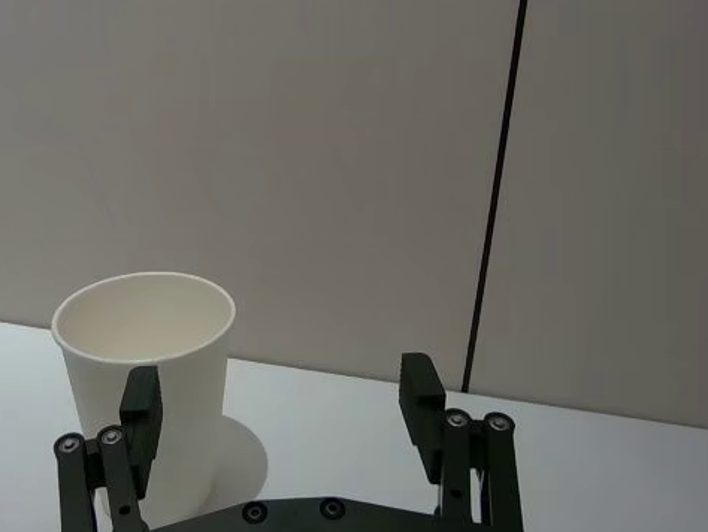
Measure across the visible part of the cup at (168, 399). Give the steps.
Actual size: about 13.0 cm
Endpoints: (129, 275), (201, 504)
Apparent size = sqrt((201 - 129)^2 + (504 - 275)^2) = 240 px
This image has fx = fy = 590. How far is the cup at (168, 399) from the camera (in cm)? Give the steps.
Distance = focal length * actual size / apparent size = 590 * 13.0 / 240 = 32.0 cm
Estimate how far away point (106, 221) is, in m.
0.432
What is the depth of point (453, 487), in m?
0.124
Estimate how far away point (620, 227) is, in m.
0.346
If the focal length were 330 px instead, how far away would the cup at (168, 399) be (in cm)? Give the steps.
Distance = focal length * actual size / apparent size = 330 * 13.0 / 240 = 17.9 cm
